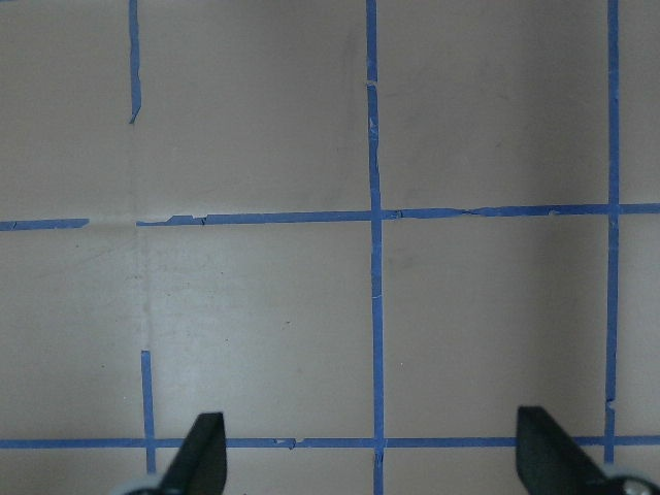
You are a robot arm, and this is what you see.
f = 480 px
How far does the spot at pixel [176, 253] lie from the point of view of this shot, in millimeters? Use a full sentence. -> Measured from the camera, the spot at pixel [176, 253] is 505 millimeters away.
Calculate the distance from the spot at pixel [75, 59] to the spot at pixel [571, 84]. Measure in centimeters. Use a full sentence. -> The straight-line distance between the spot at pixel [75, 59] and the spot at pixel [571, 84] is 50.4 centimeters.
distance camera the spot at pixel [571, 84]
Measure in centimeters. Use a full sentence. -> From where the picture was taken, the spot at pixel [571, 84] is about 47.4 centimeters away.
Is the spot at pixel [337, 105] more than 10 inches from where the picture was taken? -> Yes.
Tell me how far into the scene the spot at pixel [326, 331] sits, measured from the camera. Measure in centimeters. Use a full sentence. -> The estimated depth of the spot at pixel [326, 331] from the camera is 50.3 centimeters.
